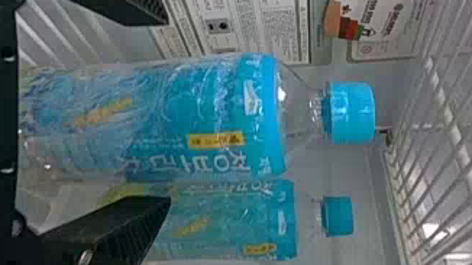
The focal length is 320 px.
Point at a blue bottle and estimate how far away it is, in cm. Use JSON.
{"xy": [209, 119], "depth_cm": 13.4}
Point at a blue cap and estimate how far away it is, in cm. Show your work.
Pixel: (336, 207)
Edges: (337, 197), (337, 235)
Apparent size = 235 − 197 = 38 px
Actual size ≈ 2.8 cm
Distance = focal length × actual size / apparent size = 320 × 2.8 / 38 = 23.6 cm
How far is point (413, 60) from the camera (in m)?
0.299
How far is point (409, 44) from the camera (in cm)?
29.0
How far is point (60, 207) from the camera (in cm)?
21.4
